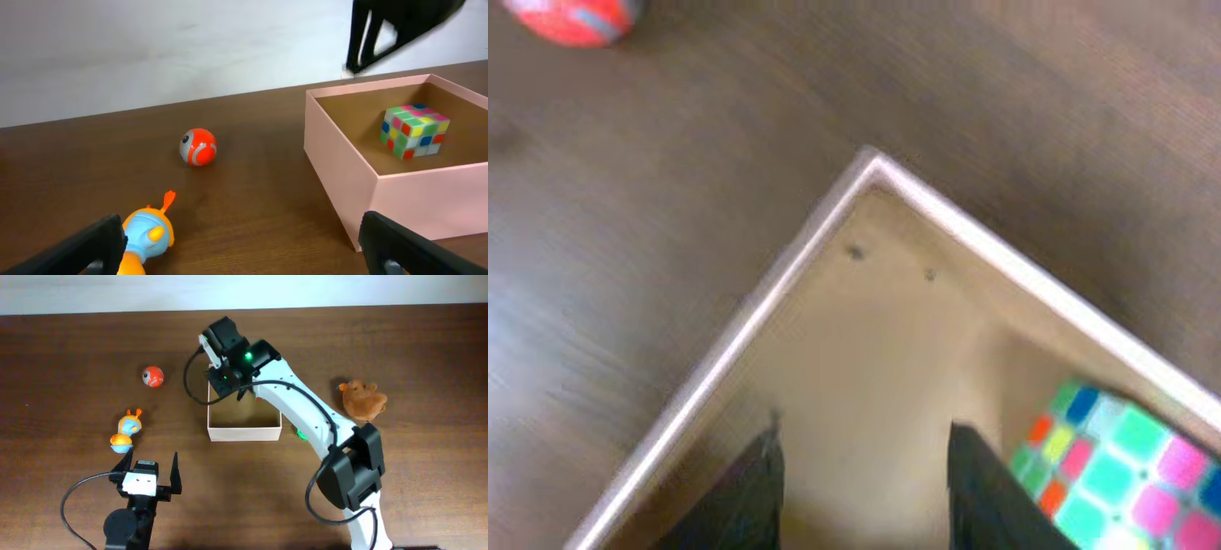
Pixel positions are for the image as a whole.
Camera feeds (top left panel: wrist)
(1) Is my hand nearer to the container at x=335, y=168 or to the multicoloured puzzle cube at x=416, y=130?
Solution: container
